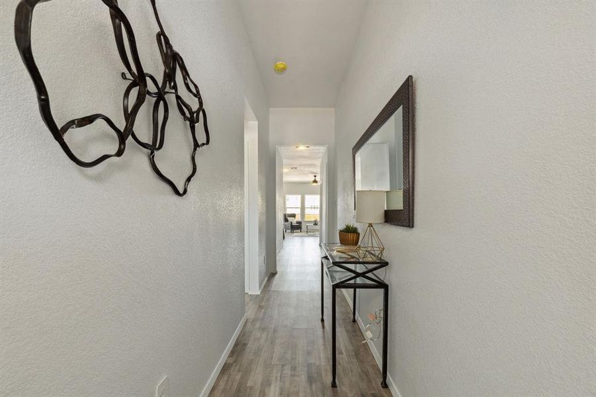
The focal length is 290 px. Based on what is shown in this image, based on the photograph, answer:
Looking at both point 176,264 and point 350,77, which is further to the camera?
point 350,77

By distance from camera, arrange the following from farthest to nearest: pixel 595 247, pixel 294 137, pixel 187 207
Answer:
pixel 294 137 > pixel 187 207 > pixel 595 247

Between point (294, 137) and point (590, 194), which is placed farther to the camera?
point (294, 137)

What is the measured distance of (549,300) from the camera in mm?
649

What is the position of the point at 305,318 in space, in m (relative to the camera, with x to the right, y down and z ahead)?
(0.07, 1.21, 2.88)

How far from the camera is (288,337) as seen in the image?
2.47m

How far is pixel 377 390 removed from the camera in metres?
1.77

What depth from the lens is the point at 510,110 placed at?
0.77 meters

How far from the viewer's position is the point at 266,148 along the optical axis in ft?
14.2

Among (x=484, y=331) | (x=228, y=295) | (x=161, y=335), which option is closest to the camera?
(x=484, y=331)

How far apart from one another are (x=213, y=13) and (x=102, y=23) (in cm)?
118

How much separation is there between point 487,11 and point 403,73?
28.2 inches

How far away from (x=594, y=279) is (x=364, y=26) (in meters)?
2.57

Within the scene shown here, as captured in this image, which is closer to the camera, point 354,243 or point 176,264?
point 176,264

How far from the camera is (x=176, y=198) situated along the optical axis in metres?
1.31

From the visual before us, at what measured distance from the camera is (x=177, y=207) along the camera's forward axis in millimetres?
1317

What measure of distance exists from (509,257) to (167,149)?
126cm

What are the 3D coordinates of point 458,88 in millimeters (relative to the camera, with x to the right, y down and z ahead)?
(574, -393, 1028)

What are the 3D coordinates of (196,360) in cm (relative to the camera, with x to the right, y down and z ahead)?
(-55, 87, 154)

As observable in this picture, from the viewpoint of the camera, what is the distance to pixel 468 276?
955mm

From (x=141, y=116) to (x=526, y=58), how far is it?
3.86 ft

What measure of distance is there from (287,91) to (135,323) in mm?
3668

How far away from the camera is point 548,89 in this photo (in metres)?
0.65
